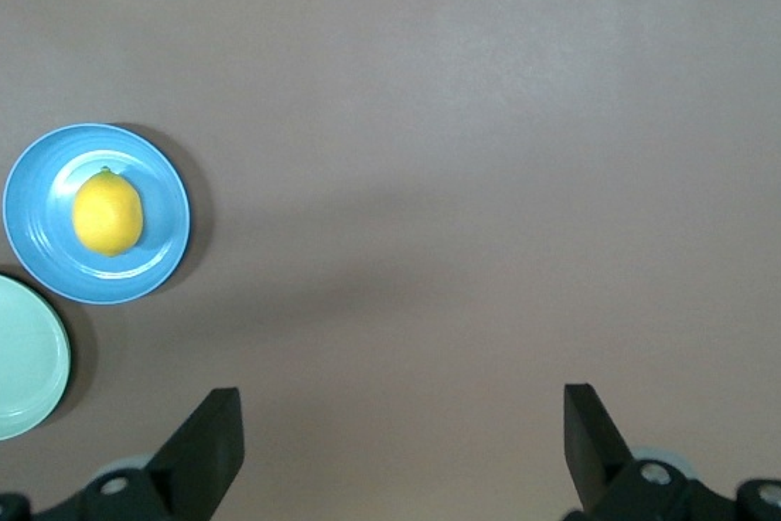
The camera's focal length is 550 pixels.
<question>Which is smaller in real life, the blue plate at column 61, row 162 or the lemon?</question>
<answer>lemon</answer>
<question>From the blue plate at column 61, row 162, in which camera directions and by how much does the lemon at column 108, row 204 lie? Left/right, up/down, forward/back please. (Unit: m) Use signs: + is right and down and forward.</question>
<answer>[0.075, 0.045, -0.039]</answer>
